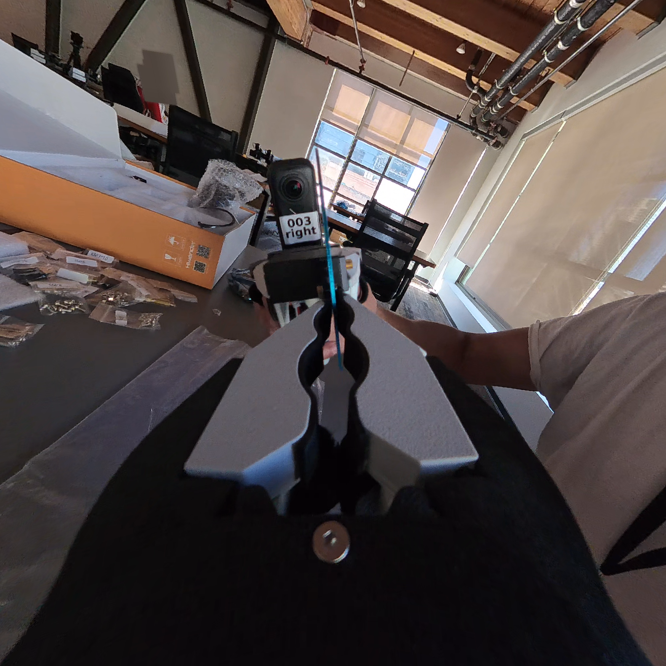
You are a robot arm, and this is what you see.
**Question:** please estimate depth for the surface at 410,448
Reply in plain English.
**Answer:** About 6.8 cm.

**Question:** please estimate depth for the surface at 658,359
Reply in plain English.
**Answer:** About 28.6 cm.

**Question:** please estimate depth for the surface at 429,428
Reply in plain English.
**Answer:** About 7.3 cm.

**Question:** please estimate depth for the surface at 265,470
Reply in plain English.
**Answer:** About 6.6 cm.

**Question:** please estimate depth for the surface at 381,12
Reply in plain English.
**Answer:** About 424.5 cm.

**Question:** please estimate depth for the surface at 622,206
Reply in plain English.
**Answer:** About 215.4 cm.

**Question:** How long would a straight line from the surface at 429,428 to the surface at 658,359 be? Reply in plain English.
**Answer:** Looks like 35.7 cm.

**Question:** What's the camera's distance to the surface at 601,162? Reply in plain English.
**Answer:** That's 256.9 cm.

